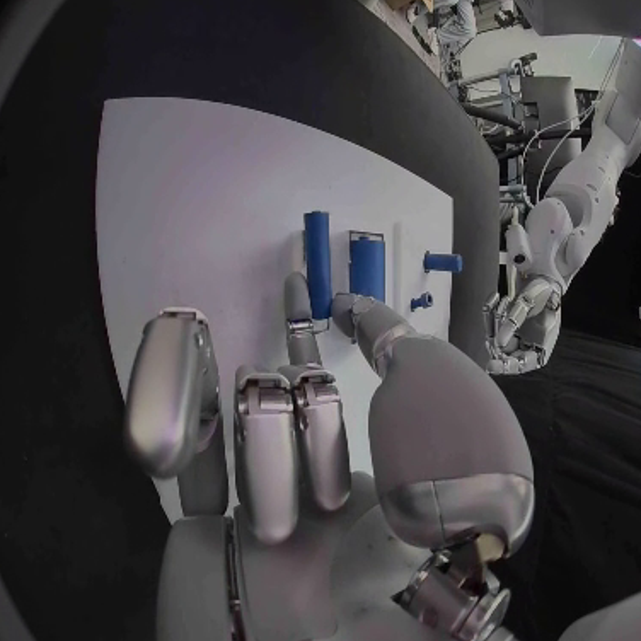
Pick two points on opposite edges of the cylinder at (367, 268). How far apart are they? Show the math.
Real size ~ 2.6 cm
Edges: (350, 268), (384, 268)
Size in the image = 384 - 350 = 34 px
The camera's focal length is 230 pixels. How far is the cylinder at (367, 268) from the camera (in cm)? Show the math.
Depth = focal length * real size / size in the image = 230 * 2.6 / 34 = 17.6 cm
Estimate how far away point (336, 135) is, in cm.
16.1
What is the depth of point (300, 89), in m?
0.132
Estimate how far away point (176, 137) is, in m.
0.087
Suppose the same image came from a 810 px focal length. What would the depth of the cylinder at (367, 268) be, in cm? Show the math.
Depth = focal length * real size / size in the image = 810 * 2.6 / 34 = 61.9 cm
